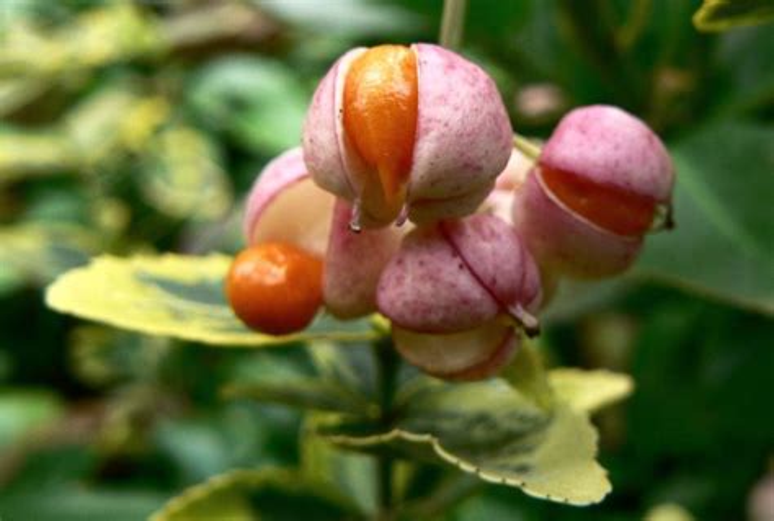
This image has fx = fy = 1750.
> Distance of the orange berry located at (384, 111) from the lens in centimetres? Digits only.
7.7
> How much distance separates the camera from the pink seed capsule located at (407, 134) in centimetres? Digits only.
7.8
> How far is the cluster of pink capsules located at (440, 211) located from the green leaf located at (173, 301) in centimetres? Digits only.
2.3
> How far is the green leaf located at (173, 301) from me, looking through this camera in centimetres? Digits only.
9.7
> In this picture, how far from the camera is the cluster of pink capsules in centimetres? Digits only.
8.0
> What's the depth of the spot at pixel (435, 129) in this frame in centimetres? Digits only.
7.7
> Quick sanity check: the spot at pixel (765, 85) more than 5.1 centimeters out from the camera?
Yep.
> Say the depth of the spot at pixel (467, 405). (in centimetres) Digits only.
9.6
